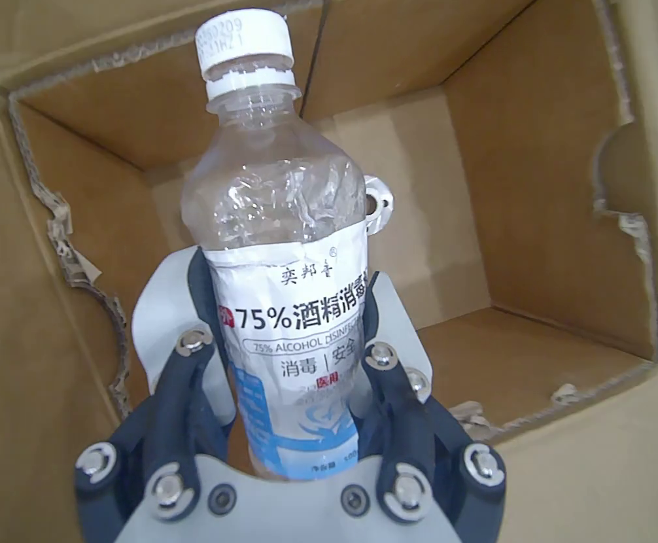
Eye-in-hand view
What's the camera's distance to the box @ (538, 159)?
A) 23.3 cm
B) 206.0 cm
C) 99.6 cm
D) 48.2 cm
A
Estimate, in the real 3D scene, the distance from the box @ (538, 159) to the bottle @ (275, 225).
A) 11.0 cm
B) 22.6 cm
B
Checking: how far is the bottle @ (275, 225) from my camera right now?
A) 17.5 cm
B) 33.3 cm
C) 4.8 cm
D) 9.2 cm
D
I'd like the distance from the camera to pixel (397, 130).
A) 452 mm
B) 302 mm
B
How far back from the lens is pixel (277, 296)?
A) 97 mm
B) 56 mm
A
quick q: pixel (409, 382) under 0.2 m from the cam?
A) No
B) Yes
B
